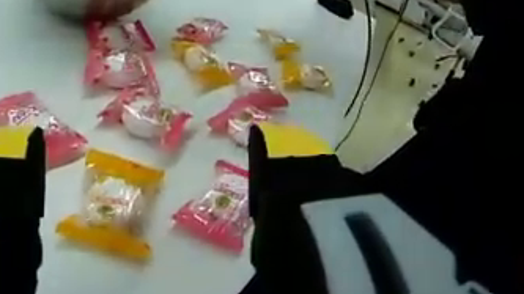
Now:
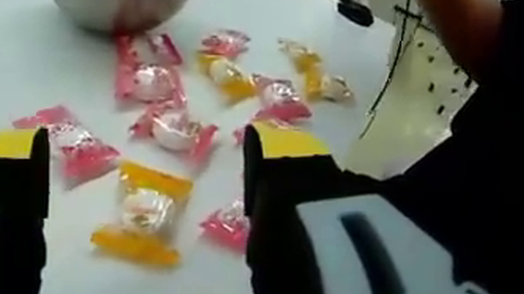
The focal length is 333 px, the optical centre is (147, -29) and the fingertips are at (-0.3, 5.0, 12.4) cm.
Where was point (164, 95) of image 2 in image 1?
[135, 81]
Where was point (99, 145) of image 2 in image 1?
[66, 131]
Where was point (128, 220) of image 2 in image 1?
[93, 211]
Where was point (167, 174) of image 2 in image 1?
[137, 163]
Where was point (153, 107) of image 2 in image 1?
[123, 94]
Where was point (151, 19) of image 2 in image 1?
[124, 4]
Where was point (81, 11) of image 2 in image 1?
out of view
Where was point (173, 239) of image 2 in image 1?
[144, 231]
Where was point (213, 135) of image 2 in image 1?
[185, 123]
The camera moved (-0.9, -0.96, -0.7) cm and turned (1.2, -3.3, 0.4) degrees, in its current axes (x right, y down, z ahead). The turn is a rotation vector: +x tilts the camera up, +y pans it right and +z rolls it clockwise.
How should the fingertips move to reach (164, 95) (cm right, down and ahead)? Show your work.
In image 1: (135, 81)
Lens distortion: small
Without the rotation = (135, 81) rotated by (-1.2, 3.3, -0.4) degrees = (155, 89)
Disparity in x = 155 − 164 = -9 px, too small to triangulate
Depth by eye ≈ 29.7 cm
Right of the camera ≈ 1.6 cm
Down from the camera ≈ 11.7 cm
Offset = (right, down, depth) − fingertips = (1.6, 11.7, 29.7) − (-0.3, 5.0, 12.4) = (1.9, 6.7, 17.3) cm
Between the fingers? no
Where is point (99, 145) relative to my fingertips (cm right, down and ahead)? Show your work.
In image 1: (66, 131)
Lens distortion: too large to triangulate
Depth by eye ≈ 21.8 cm
Right of the camera ≈ -3.5 cm
Down from the camera ≈ 12.8 cm
Offset = (right, down, depth) − fingertips = (-3.5, 12.8, 21.8) − (-0.3, 5.0, 12.4) = (-3.2, 7.8, 9.4) cm
Between the fingers? no
